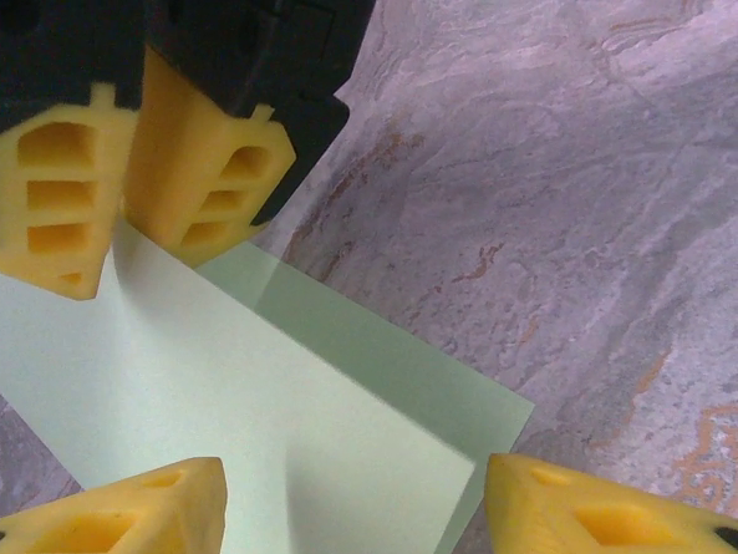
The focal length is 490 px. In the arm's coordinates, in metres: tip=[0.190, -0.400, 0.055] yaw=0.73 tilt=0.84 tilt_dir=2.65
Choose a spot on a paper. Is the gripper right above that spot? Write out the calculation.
Paper: pixel (355, 478)
Spot straight below the gripper: (352, 483)
Gap right in the picture: about 0.003 m
Gap up in the picture: about 0.002 m
Picture right, in the arm's axes = (cos(yaw), sin(yaw)) = (cos(0.73), sin(0.73)) = (0.745, 0.667)
Picture up, in the arm's axes = (-sin(yaw), cos(yaw)) = (-0.667, 0.745)
Move = gap right * picture right + gap up * picture up = 0.003 * (0.745, 0.667) + 0.002 * (-0.667, 0.745) = (0.001, 0.003) m
Goal = tip + move = (0.190, -0.400) + (0.001, 0.003) = (0.191, -0.397) m
Distance to move = sqrt(0.001^2 + 0.003^2) = 0.003 m
Lined up (within 0.02 m)? 0.003 < 0.02, so yes
